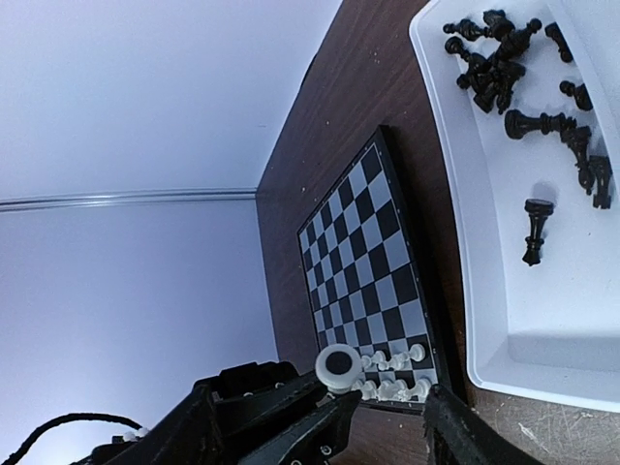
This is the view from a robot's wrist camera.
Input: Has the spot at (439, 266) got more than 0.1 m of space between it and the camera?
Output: yes
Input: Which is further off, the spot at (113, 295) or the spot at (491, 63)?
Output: the spot at (113, 295)
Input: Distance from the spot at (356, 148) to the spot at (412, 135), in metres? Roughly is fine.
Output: 0.11 m
